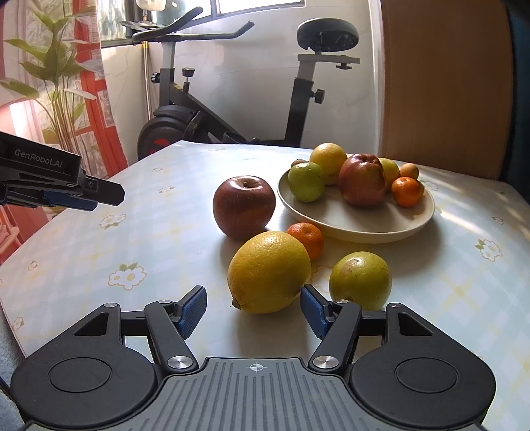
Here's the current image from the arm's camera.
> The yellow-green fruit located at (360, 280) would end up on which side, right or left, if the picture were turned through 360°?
Right
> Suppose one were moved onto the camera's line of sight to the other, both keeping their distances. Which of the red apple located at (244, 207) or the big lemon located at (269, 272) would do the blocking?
The big lemon
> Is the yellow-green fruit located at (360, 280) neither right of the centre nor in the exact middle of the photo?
No
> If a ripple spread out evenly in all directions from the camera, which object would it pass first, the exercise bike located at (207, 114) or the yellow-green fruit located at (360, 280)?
The yellow-green fruit
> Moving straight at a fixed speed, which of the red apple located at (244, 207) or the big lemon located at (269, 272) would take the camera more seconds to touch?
The red apple
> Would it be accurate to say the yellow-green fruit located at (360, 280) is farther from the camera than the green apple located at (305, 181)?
No
